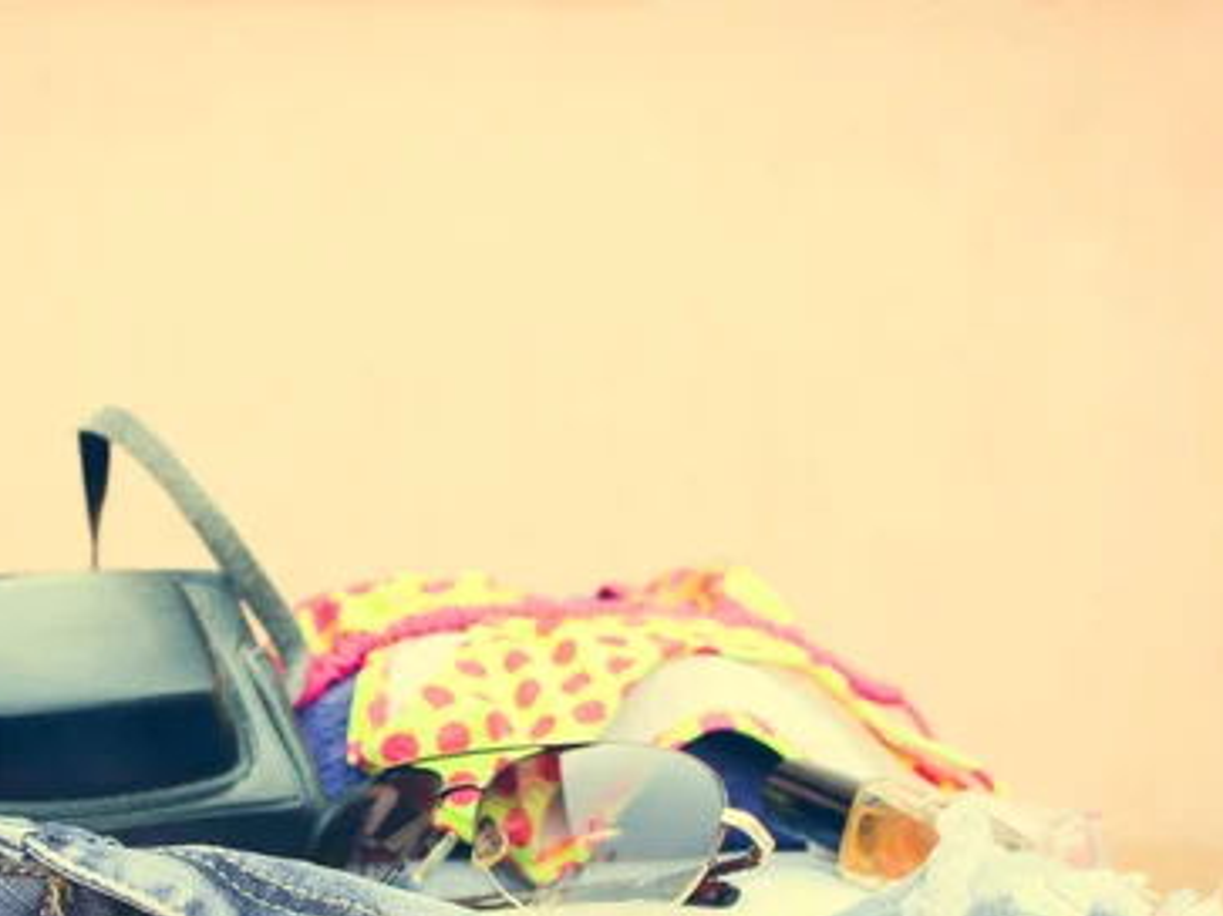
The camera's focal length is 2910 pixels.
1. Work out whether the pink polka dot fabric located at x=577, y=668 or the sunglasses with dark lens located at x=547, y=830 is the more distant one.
The more distant is the pink polka dot fabric.
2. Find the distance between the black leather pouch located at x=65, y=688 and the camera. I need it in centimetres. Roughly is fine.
About 76 cm from the camera.
